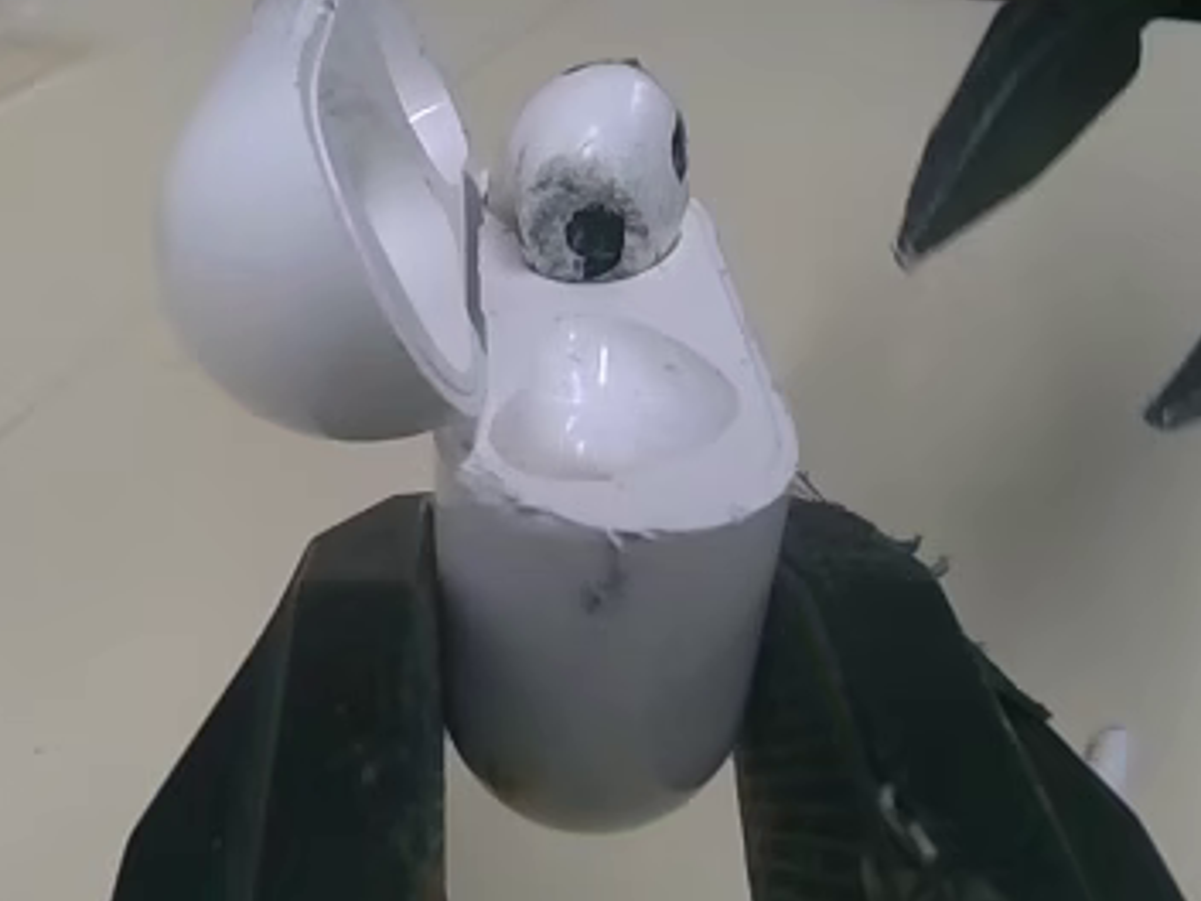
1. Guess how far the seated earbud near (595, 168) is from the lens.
It's about 8.4 cm away.
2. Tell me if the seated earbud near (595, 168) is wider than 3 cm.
No
